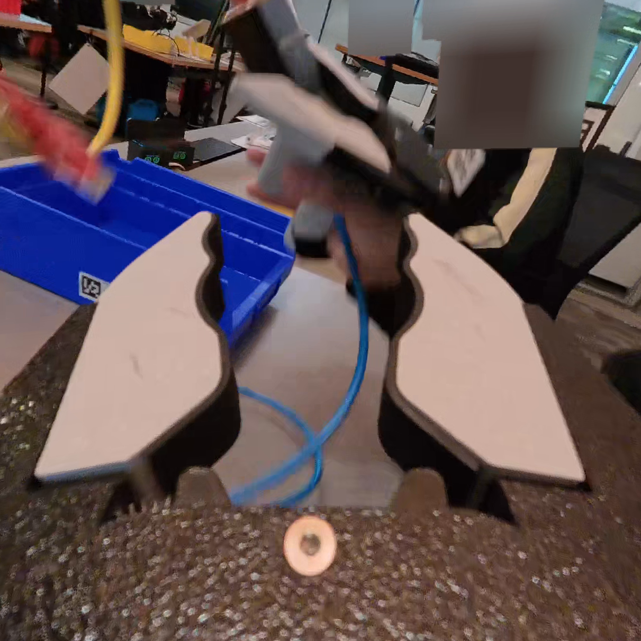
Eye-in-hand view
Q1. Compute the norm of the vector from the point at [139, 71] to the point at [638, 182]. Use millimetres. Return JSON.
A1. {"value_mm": 3315}

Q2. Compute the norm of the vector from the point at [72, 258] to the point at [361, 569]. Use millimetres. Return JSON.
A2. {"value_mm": 441}

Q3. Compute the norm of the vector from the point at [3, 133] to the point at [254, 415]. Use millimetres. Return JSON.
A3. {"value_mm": 2904}

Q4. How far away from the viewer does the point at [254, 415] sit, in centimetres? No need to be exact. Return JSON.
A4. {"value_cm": 41}

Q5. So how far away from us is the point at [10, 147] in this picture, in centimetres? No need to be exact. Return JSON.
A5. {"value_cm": 237}

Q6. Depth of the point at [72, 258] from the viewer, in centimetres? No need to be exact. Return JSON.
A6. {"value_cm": 41}

